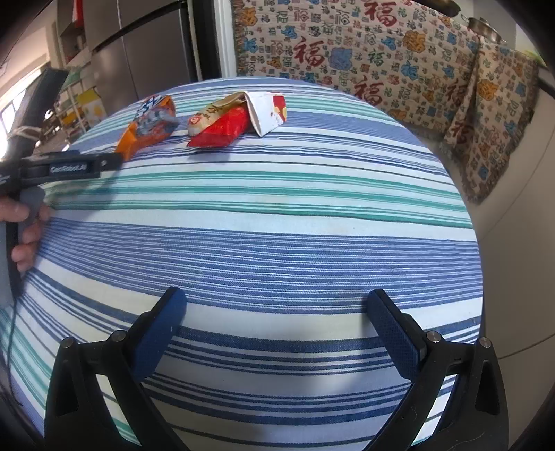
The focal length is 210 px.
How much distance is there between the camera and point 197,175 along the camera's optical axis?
17.4 cm

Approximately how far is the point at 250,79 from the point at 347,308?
0.46 meters

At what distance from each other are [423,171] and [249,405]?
255 millimetres

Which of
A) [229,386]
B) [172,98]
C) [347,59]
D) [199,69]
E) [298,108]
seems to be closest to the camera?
[229,386]

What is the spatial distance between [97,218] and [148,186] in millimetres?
61

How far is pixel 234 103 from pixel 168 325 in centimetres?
21.2

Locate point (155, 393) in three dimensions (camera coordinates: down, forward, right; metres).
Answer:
(0.088, 0.076, -0.064)

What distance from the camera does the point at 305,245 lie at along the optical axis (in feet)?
0.44

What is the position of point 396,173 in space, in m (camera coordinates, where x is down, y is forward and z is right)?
(-0.055, 0.181, 0.119)

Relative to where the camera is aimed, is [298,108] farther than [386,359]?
Yes

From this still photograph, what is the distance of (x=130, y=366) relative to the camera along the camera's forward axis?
0.05 meters

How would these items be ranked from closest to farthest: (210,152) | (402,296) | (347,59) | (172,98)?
(402,296)
(210,152)
(172,98)
(347,59)

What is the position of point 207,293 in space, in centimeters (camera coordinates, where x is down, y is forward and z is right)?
(3.6, 11.3, -3.8)

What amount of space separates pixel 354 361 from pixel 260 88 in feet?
1.36

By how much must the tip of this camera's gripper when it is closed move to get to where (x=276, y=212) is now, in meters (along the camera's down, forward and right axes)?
(-0.048, 0.019, 0.000)

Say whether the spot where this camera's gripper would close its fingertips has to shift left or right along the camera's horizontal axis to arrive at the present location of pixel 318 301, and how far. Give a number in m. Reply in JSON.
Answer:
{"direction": "right", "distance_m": 0.023}

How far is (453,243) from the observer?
132 millimetres

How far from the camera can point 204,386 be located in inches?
3.23

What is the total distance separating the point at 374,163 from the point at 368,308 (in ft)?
0.47

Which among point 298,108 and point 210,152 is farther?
point 298,108

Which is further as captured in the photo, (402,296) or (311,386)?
(402,296)

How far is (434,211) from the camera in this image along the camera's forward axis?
0.503 feet

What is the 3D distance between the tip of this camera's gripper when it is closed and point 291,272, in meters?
0.02

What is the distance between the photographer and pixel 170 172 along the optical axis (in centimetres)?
17.9

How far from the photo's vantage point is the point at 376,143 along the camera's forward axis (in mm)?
213

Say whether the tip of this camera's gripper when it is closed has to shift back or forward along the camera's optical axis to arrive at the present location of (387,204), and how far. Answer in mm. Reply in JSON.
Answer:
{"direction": "forward", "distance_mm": 26}

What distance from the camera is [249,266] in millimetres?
124
